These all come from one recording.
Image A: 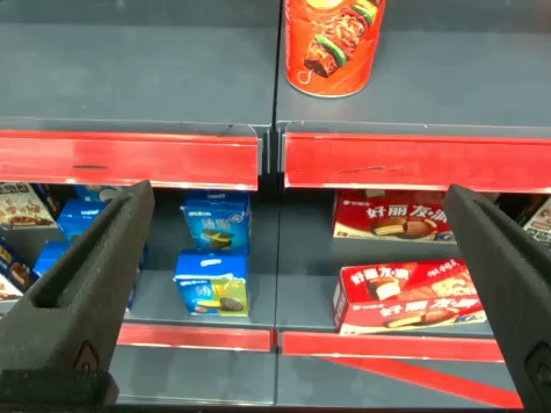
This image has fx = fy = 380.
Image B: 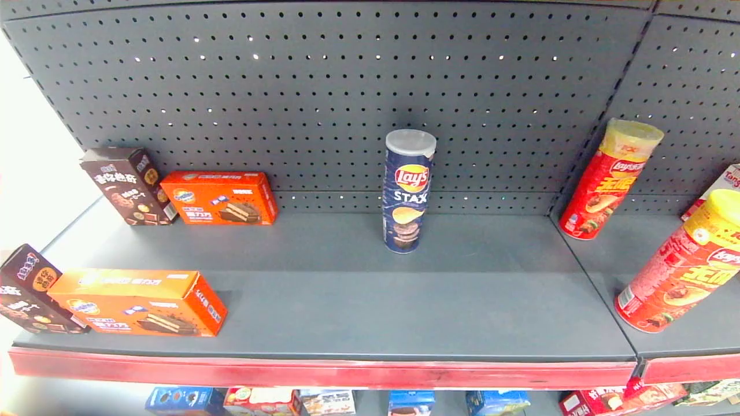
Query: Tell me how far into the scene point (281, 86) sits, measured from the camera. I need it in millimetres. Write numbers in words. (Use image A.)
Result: Two hundred eighty-three millimetres
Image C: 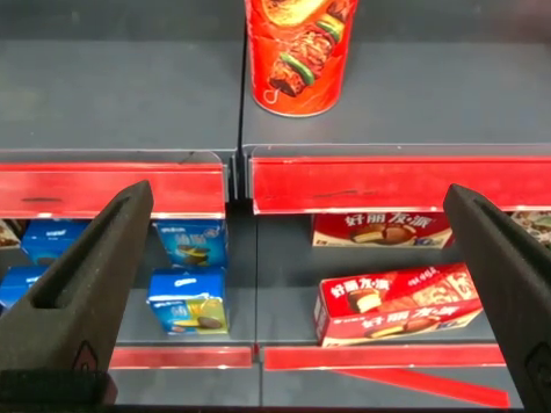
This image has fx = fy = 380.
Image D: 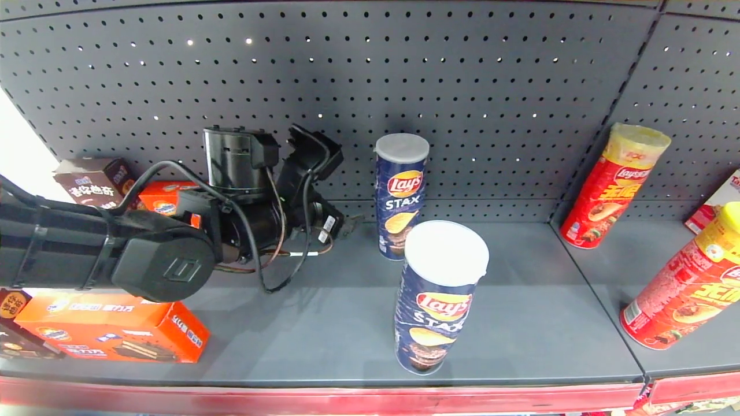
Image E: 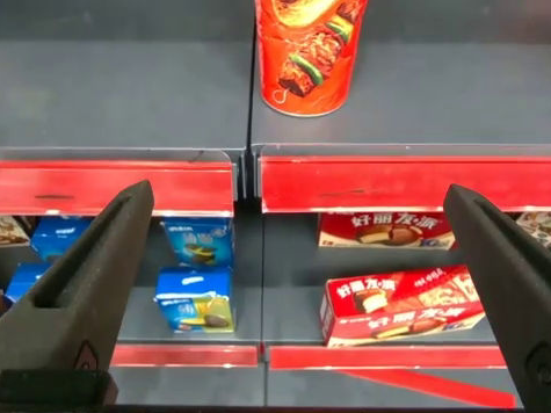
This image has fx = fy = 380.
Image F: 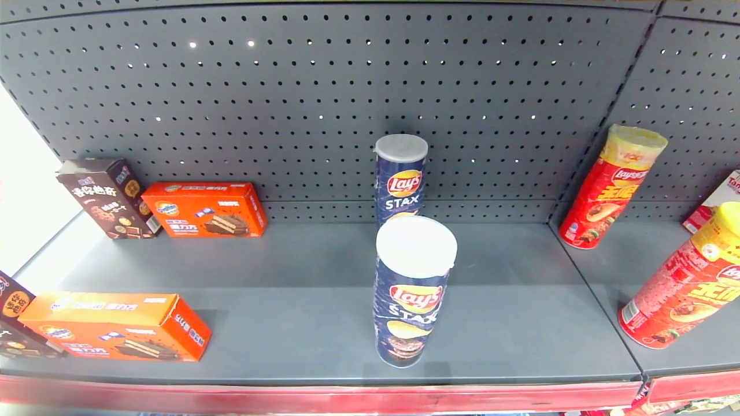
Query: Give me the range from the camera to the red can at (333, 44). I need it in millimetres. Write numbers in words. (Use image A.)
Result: Two hundred forty-one millimetres
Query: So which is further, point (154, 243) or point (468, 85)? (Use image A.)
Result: Point (154, 243)
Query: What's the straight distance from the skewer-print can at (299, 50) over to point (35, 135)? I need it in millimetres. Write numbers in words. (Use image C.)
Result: One hundred eighty-five millimetres
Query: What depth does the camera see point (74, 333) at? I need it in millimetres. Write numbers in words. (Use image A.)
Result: Seventy-two millimetres
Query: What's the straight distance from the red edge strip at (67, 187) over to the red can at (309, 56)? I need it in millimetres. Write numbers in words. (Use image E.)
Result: One hundred seventy-eight millimetres
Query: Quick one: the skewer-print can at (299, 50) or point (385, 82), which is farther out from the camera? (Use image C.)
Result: Point (385, 82)
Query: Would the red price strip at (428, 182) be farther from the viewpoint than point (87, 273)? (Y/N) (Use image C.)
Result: Y
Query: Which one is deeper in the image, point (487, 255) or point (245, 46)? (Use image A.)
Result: Point (245, 46)
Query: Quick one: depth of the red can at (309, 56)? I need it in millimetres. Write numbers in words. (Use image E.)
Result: Two hundred twenty-seven millimetres
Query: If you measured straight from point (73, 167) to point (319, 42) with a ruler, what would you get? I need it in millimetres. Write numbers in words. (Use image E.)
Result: One hundred seventy-five millimetres
